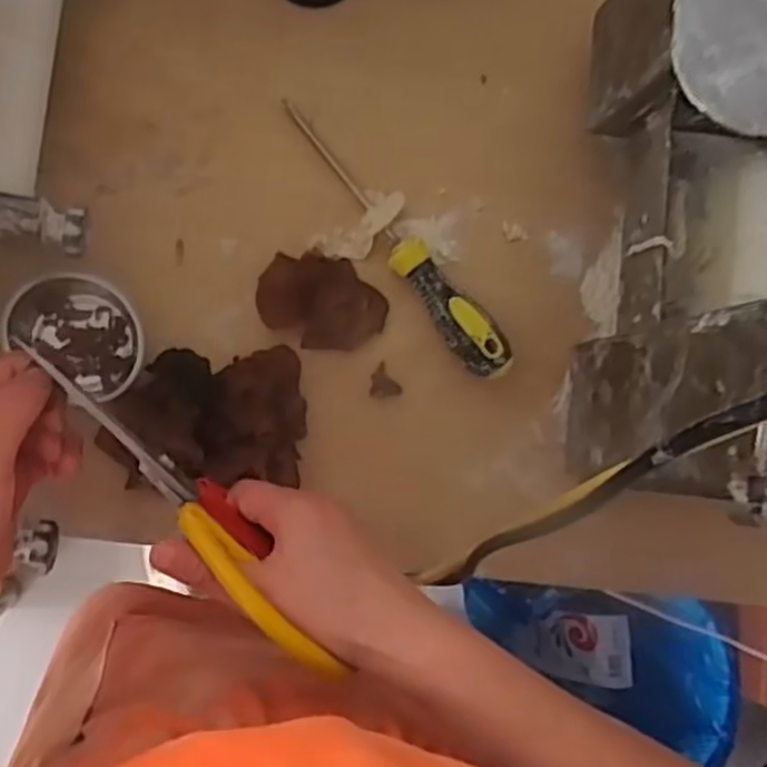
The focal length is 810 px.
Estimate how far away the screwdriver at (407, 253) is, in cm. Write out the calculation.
Edges: (284, 107), (508, 369)
True span across the line of sight ≈ 22.1 cm
Span in the image = √((508 - 284)² + (369 - 107)²) = 345 px
Distance = focal length × true span / span in the image = 810 × 22.1 / 345 = 51.9 cm
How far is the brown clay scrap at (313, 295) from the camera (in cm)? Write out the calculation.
Edges: (255, 301), (388, 301)
True span across the line of sight ≈ 8.5 cm
Span in the image = 388 - 255 = 133 px
Distance = focal length × true span / span in the image = 810 × 8.5 / 133 = 51.8 cm
